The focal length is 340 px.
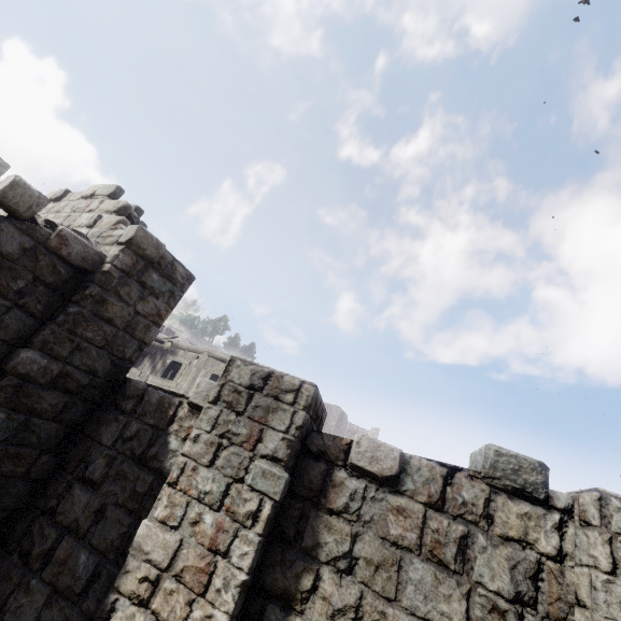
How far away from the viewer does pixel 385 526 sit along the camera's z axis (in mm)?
3741

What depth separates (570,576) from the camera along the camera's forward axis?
329 centimetres

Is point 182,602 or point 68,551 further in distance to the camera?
point 68,551

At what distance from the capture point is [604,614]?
2847mm

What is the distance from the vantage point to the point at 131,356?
5457 millimetres

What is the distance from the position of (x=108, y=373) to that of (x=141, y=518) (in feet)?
6.82

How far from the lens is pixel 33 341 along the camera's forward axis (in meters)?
4.48

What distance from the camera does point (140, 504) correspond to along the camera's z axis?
14.0 ft

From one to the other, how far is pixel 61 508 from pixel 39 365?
5.99 ft

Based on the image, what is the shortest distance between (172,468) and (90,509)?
1304 millimetres

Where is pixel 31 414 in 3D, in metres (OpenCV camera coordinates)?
(-3.52, 1.33, 4.44)

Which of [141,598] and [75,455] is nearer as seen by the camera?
[141,598]

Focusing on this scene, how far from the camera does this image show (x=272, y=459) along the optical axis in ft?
12.8

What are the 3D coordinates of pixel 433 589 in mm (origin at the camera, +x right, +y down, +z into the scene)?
(1223, 2778, 3410)

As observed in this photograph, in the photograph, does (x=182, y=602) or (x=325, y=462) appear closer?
(x=182, y=602)

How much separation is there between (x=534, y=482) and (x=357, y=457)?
191cm

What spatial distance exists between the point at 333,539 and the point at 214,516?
1306 mm

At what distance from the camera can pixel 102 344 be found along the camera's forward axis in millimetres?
5059

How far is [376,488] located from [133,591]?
8.74 feet

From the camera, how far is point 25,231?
4414 millimetres

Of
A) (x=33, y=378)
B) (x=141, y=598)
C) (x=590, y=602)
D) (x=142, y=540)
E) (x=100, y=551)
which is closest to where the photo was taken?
(x=590, y=602)

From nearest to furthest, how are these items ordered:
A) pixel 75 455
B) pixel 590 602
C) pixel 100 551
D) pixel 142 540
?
pixel 590 602 → pixel 142 540 → pixel 100 551 → pixel 75 455

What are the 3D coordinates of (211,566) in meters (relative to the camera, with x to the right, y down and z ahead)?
(-0.99, 2.57, 3.48)
